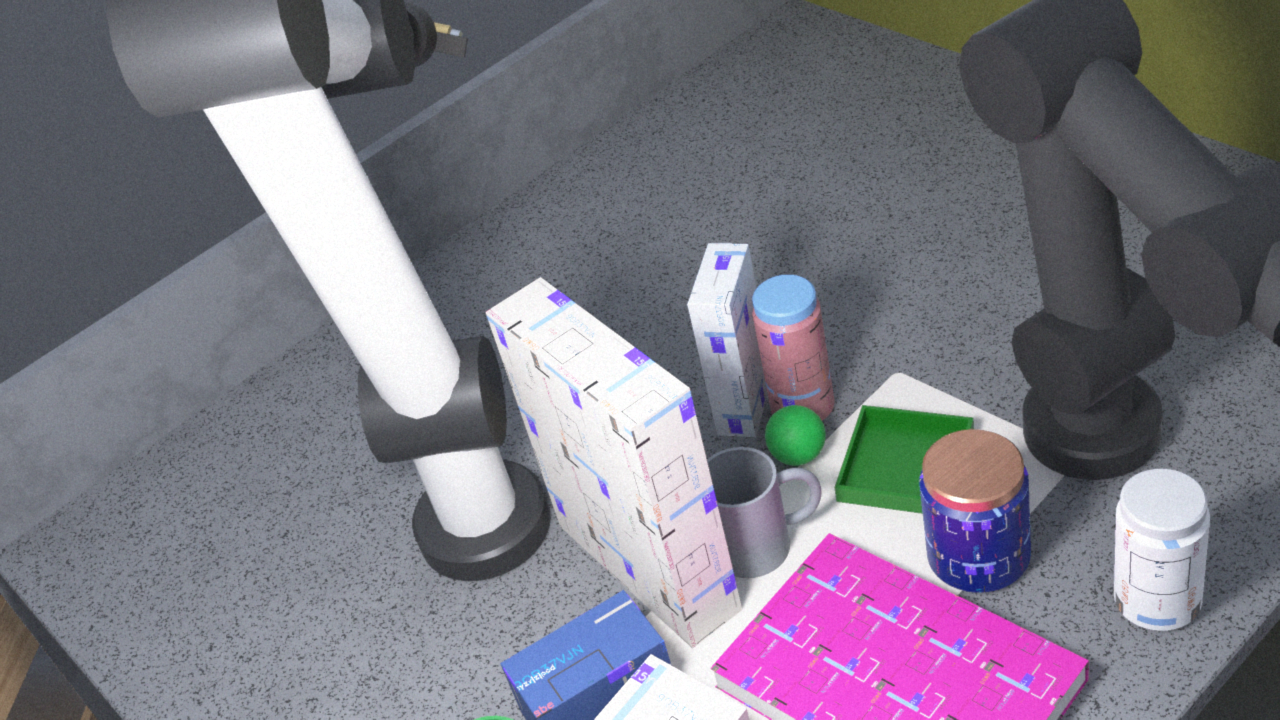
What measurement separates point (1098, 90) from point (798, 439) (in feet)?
1.415

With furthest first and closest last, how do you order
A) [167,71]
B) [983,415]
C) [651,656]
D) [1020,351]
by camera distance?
[983,415] → [1020,351] → [651,656] → [167,71]

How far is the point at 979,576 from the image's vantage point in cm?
126.8

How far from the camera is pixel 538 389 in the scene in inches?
49.29

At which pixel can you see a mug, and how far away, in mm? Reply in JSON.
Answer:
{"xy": [760, 517], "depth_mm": 1299}

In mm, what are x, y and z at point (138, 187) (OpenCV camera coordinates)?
(-1065, -366, 3220)

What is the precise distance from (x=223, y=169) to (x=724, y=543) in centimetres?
223.6

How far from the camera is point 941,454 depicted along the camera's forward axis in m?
1.252

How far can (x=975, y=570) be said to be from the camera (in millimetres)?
1263

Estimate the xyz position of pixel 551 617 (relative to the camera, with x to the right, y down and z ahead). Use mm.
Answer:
(-79, 231, 1360)

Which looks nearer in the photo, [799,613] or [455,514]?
[799,613]

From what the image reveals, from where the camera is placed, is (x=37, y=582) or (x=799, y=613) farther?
(x=37, y=582)

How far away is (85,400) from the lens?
1.561m

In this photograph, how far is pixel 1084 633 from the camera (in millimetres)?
1241

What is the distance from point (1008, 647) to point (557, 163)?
909mm

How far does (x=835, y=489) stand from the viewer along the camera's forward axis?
1.382m

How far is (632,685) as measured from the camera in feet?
3.947

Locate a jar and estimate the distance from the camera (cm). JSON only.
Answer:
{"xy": [1161, 549], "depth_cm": 115.5}

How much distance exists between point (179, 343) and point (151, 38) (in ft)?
2.441
